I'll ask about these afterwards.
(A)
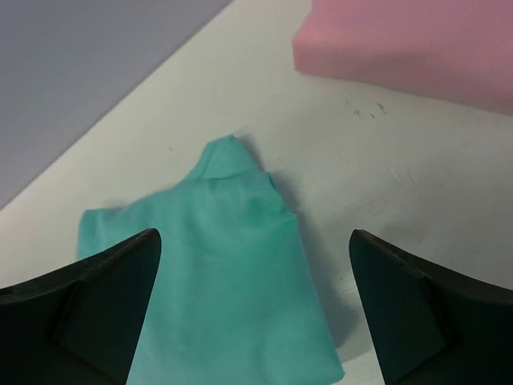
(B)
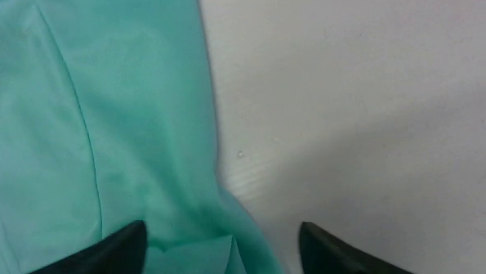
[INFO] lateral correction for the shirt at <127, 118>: left
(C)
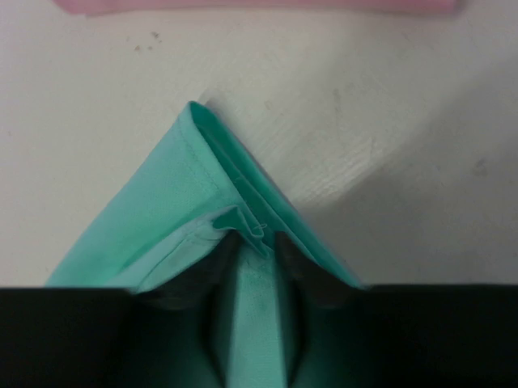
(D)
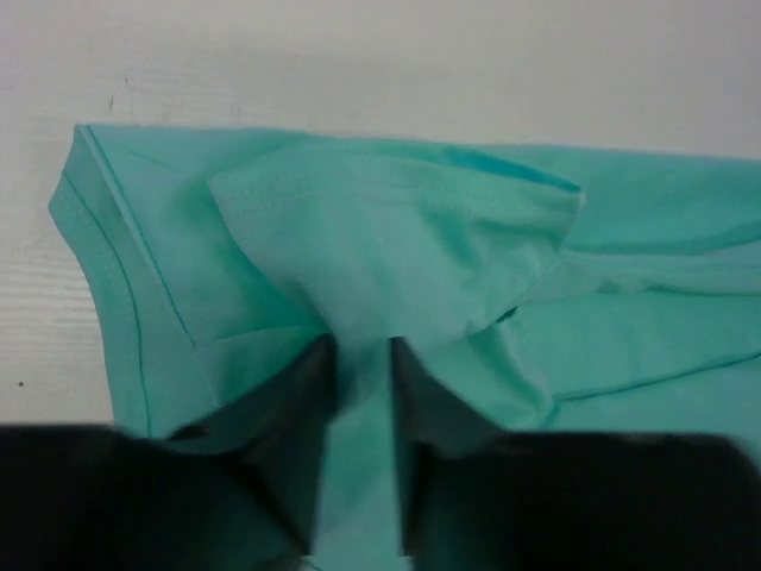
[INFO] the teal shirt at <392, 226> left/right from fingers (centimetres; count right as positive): 1.0
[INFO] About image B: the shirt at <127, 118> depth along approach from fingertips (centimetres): 7.6
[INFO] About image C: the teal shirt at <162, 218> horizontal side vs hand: left
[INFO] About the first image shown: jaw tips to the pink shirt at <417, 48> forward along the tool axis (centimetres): 10.5
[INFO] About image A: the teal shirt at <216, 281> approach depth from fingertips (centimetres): 2.1
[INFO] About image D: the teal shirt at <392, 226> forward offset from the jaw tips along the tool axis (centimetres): 5.3
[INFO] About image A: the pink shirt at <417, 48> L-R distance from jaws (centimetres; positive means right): 10.1
